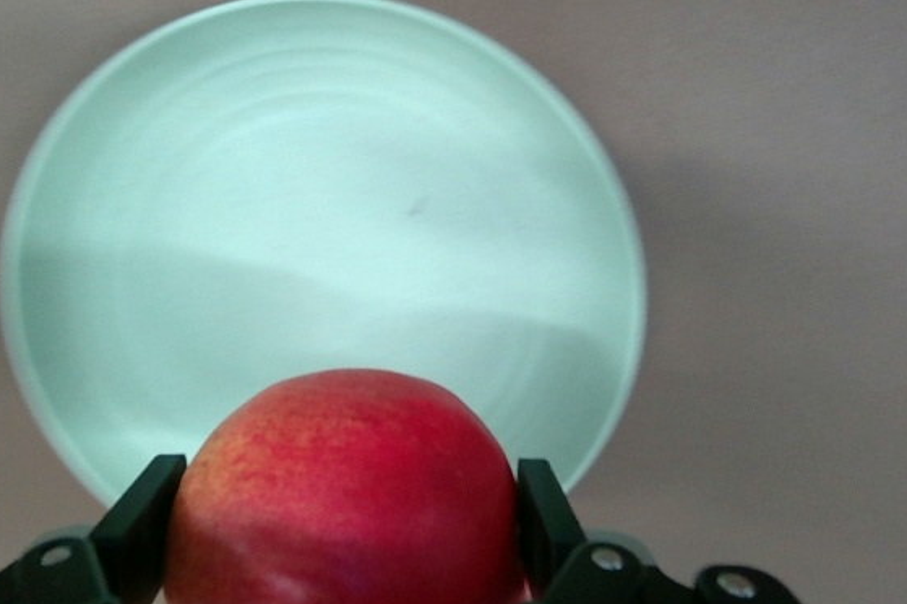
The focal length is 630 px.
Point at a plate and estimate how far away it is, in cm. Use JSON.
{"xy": [302, 182], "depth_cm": 23.0}
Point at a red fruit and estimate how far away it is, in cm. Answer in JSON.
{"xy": [346, 507], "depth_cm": 11.0}
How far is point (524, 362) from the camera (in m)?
0.25
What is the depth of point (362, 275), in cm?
24.0
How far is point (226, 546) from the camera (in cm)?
11.1
